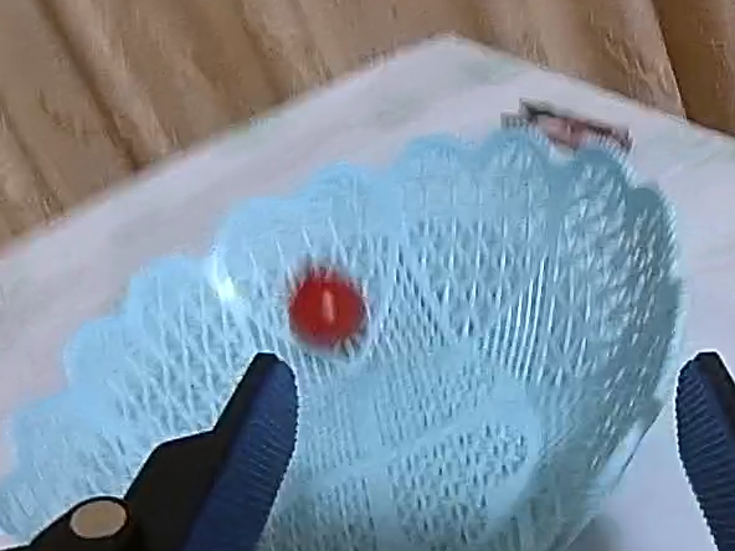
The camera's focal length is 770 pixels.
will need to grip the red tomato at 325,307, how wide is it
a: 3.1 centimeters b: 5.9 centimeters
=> a: 3.1 centimeters
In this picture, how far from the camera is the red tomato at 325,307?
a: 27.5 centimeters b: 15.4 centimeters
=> a: 27.5 centimeters
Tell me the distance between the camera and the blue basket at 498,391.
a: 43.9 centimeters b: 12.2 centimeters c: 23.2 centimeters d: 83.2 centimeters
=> c: 23.2 centimeters
